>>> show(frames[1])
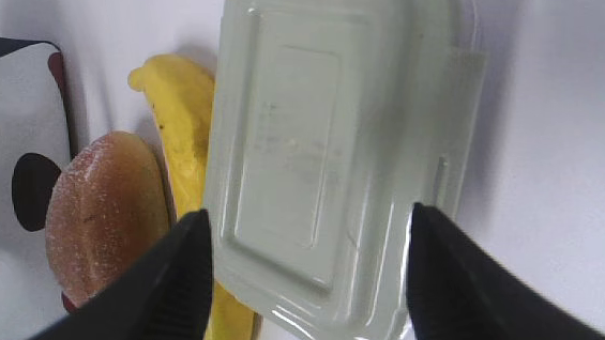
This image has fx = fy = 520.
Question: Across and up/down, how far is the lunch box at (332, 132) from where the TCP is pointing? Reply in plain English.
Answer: You'd go 9 millimeters right and 0 millimeters up.

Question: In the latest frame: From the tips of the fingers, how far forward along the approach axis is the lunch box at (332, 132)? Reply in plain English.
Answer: 61 millimeters or so.

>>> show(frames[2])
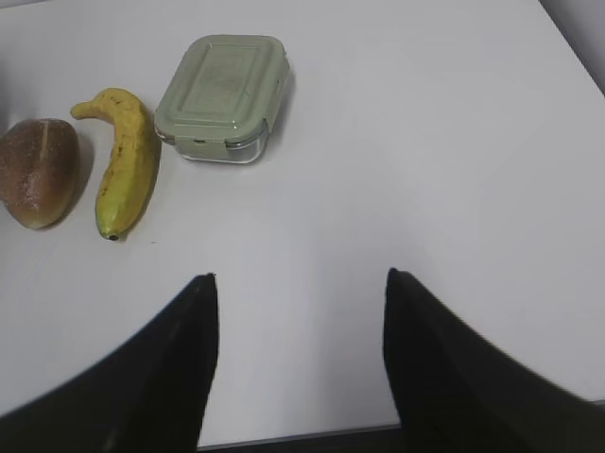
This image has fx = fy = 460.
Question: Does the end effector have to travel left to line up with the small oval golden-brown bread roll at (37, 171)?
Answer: Yes

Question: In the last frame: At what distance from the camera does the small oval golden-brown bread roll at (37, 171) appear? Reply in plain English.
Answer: 403 millimeters or so.

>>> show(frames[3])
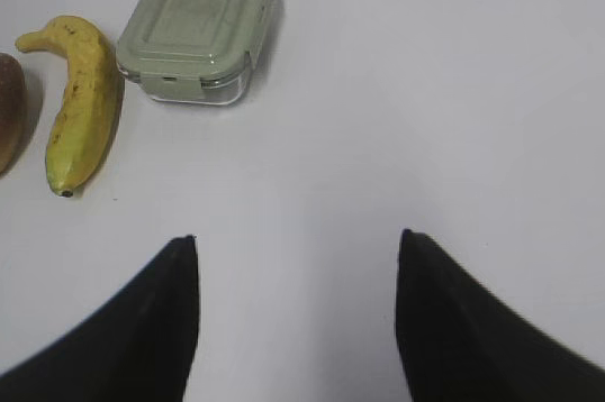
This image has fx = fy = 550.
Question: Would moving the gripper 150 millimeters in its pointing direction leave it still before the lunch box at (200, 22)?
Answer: Yes

